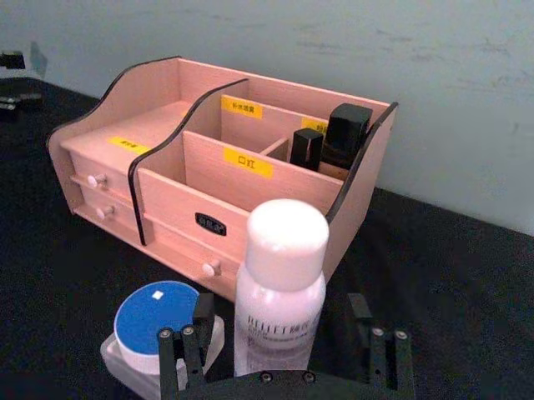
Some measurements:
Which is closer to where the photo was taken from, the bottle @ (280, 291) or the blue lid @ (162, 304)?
the bottle

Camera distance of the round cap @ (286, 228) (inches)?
~5.2 inches

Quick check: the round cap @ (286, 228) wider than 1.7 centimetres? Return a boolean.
true

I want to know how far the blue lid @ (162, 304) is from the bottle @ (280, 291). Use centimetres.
~10.2 centimetres

